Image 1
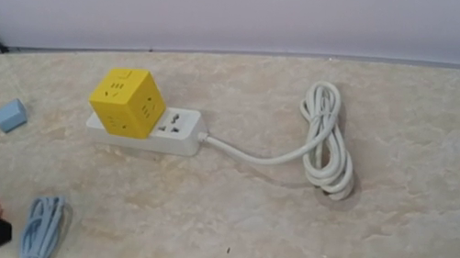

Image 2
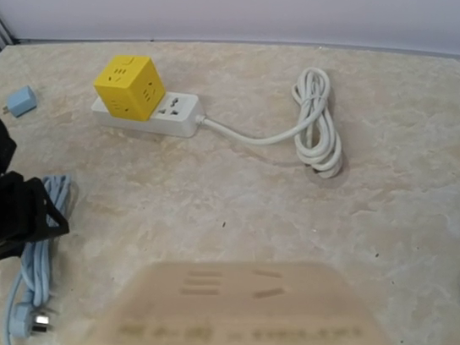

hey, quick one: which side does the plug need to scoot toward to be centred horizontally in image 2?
right
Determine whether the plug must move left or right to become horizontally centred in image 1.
right
